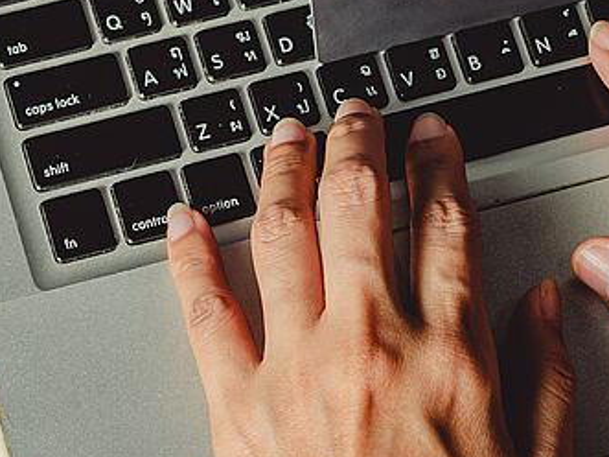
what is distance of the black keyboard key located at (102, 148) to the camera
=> The camera is 58.5 cm from the black keyboard key located at (102, 148).
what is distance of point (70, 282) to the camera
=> The camera is 58.1 cm from point (70, 282).
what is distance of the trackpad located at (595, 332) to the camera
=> The camera is 59.0 cm from the trackpad located at (595, 332).
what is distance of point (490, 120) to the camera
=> The camera is 59.7 cm from point (490, 120).
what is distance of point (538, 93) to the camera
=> The camera is 60.0 cm from point (538, 93).
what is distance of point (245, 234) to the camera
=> The camera is 58.9 cm from point (245, 234).
